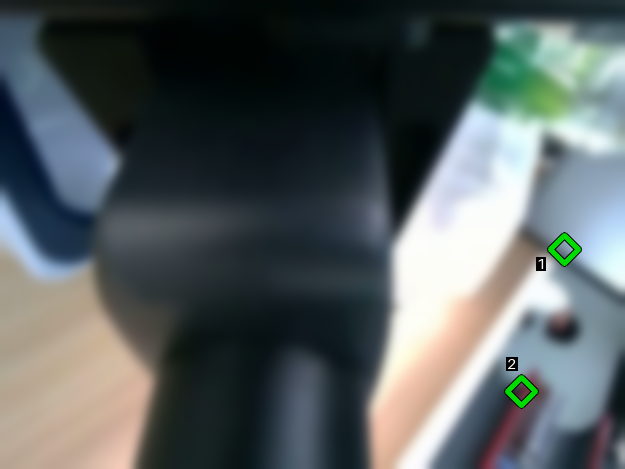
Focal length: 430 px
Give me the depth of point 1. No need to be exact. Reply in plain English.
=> Point 1 appears at a camera distance of 59 cm.
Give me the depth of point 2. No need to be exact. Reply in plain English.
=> In this image, the depth of point 2 is roughly 233 cm.
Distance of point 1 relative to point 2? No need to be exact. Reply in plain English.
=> A straight line from point 2 to point 1 would be 210 cm long.
